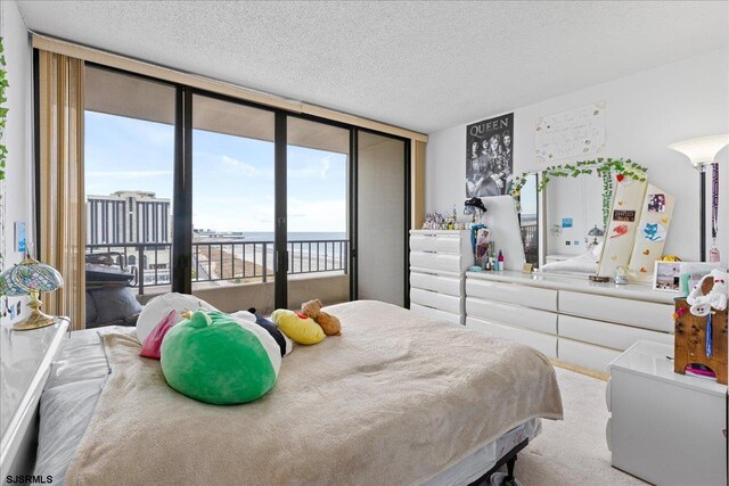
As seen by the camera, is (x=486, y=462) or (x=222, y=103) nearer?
(x=486, y=462)

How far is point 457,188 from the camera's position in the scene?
4465 mm

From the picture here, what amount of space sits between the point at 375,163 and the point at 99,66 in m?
2.89

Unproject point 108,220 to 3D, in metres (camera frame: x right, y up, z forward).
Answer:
(-2.06, 0.18, 2.84)

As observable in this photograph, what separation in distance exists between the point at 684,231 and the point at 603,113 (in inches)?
47.8

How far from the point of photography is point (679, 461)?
5.08 ft

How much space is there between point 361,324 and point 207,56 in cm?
233

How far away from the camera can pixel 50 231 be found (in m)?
2.48

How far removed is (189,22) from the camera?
2252 millimetres

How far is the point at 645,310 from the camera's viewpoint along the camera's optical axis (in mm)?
2547

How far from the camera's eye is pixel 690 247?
2.72 meters

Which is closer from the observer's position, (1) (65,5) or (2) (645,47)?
(1) (65,5)

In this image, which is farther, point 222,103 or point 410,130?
point 410,130

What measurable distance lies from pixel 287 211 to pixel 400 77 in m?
1.75

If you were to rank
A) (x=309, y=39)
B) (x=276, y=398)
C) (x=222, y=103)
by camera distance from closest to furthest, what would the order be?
1. (x=276, y=398)
2. (x=309, y=39)
3. (x=222, y=103)

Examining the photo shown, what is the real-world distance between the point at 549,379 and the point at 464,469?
0.66 m

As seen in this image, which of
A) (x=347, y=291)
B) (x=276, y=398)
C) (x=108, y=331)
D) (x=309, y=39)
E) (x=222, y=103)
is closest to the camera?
(x=276, y=398)

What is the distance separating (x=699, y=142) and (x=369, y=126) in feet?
9.71

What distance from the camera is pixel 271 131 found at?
3.67 meters

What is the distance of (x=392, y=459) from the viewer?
108 cm

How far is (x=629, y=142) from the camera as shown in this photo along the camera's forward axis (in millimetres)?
3055

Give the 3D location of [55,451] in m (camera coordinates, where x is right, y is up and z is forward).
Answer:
(-0.83, -0.56, 0.94)

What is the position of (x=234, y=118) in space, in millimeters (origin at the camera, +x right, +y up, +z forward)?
(-1283, 1221, 3463)
